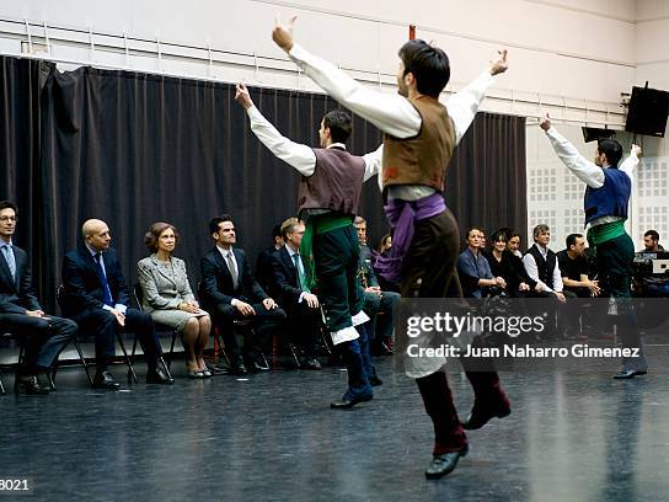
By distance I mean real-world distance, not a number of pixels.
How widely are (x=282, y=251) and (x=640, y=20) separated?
6769mm

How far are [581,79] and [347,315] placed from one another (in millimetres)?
7559

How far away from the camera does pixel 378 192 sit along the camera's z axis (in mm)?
9863

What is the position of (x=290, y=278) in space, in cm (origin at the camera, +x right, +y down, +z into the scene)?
(-33, 21, 819)

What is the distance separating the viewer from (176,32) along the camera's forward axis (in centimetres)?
851

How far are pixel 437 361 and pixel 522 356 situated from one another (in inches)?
207

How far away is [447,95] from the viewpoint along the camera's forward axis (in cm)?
1062

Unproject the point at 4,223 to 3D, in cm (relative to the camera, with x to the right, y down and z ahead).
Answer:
(-200, -17, 661)

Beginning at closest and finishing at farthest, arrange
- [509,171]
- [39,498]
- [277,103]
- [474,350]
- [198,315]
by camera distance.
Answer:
[39,498] → [474,350] → [198,315] → [277,103] → [509,171]

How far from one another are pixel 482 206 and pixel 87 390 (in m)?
5.34

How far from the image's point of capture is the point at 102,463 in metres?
4.07

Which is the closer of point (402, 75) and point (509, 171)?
point (402, 75)

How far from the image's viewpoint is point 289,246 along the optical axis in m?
8.29

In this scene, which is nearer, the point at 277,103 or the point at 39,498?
the point at 39,498

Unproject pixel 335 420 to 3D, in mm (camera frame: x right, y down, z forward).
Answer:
(3, 793, 5129)

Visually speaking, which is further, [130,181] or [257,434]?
[130,181]

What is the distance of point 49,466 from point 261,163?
5167 mm

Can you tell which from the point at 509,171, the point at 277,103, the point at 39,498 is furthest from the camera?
the point at 509,171

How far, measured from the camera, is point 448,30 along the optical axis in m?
10.7

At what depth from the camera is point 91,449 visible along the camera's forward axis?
4.37 meters

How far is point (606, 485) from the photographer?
11.7 ft

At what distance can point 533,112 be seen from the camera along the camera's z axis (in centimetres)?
1157

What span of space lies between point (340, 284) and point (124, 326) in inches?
84.4
